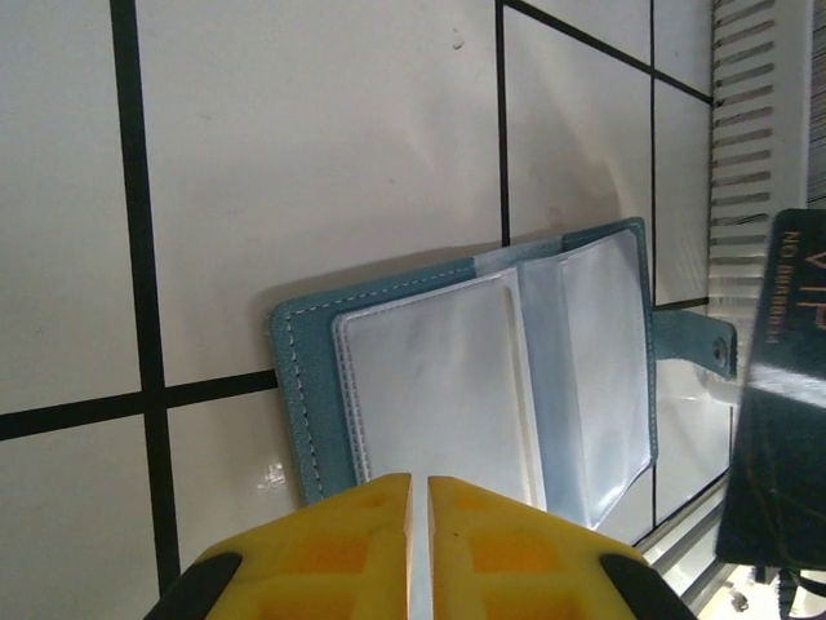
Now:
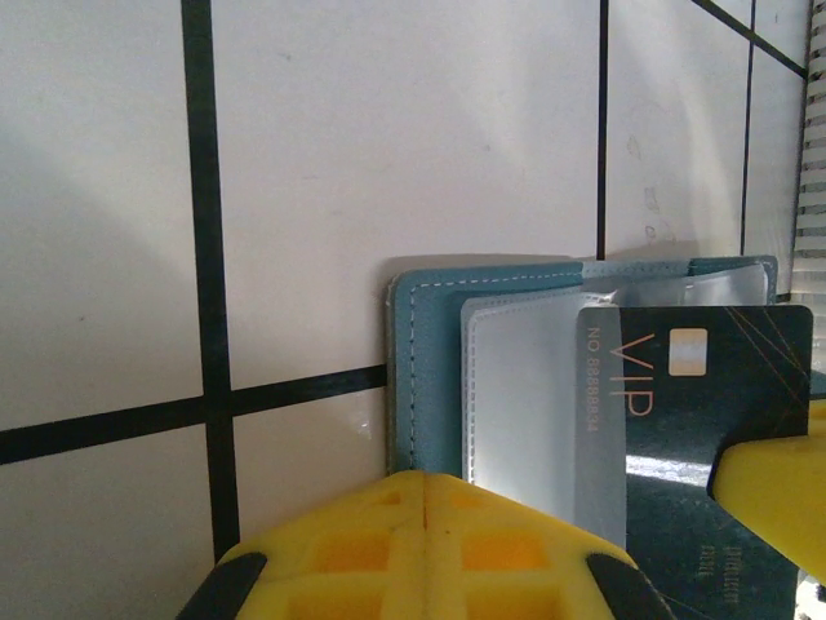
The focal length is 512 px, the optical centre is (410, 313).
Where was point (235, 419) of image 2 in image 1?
[169, 410]
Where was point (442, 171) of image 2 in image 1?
[349, 202]
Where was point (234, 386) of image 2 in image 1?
[168, 383]
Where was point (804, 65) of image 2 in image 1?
[710, 93]
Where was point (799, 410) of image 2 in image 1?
moved
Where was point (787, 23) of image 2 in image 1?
[689, 58]
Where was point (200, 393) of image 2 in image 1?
[138, 389]
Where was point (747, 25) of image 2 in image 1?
[647, 62]
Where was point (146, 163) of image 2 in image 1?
[89, 207]
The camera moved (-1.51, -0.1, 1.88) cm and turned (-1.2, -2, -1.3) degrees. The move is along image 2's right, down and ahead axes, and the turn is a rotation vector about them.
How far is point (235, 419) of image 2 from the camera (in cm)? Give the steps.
In image 1: (169, 410)
Lens distortion: small
Corrected for the turn = (169, 410) rotated by (1.2, 2, 1.3) degrees = (189, 392)
Parallax in x = 189 − 235 = -46 px
Pixels from centre = 189 − 410 = -221 px
Depth = (focal length × move right − pixels from centre × move ahead) ÷ parallax = (512 × (-1.51) − (-221) × 1.88) ÷ (-46) = (-773.12 − (-415.48)) ÷ (-46) = -357.64 ÷ (-46) = 7.8 cm
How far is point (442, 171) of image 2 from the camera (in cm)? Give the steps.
In image 1: (349, 202)
Lens distortion: small
Corrected for the turn = (349, 202) rotated by (1.2, 2, 1.3) degrees = (369, 190)
Parallax in x = 369 − 442 = -73 px
Pixels from centre = 369 − 410 = -41 px
Depth = (focal length × move right − pixels from centre × move ahead) ÷ parallax = (512 × (-1.51) − (-41) × 1.88) ÷ (-73) = (-773.12 − (-77.08)) ÷ (-73) = -696.04 ÷ (-73) = 9.5 cm
